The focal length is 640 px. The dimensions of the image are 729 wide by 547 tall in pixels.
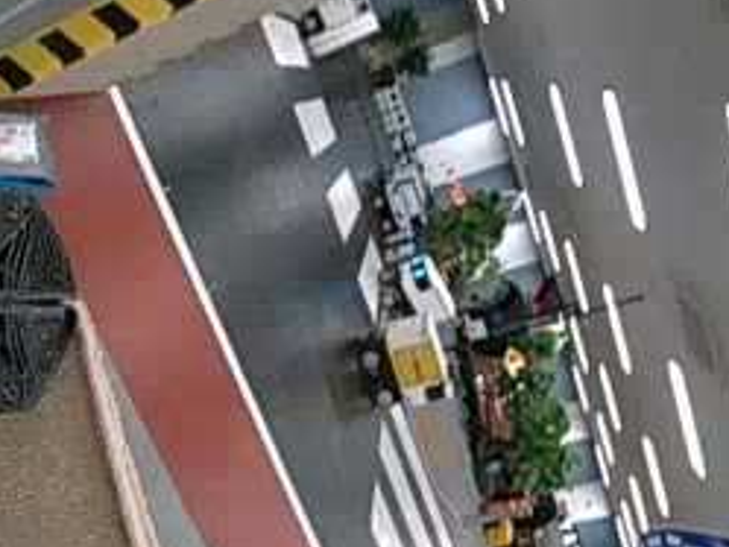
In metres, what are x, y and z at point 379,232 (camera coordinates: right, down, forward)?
(0.175, -0.572, 9.084)

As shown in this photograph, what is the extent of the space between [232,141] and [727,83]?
9.148 ft

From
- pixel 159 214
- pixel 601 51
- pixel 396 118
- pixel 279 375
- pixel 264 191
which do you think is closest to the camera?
pixel 159 214

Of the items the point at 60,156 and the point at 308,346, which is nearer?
the point at 60,156

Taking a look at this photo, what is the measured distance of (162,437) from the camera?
85.61 inches

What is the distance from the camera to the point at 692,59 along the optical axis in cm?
396.1

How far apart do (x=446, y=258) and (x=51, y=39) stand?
7551 mm

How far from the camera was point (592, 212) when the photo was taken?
807.8cm

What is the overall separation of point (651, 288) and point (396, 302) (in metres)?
2.62

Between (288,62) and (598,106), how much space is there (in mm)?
3106

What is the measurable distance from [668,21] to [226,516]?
384.0cm

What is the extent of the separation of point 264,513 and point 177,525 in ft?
2.53

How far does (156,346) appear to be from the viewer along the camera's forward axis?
91.90 inches

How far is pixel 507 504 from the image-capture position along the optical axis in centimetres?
913.0

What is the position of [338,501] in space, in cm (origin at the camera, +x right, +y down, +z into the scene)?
(-16.7, 140.0, 383.3)

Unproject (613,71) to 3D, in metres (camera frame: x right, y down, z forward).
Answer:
(2.019, -1.658, 5.557)

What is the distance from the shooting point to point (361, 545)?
4011mm

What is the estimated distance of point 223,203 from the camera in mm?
3549

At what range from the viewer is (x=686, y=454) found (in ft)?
23.47

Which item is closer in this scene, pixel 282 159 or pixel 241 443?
pixel 241 443

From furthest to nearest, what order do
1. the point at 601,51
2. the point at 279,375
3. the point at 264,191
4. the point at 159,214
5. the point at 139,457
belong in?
the point at 601,51
the point at 264,191
the point at 279,375
the point at 159,214
the point at 139,457

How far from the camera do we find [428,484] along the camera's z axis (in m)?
6.73

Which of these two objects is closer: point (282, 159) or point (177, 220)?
point (177, 220)
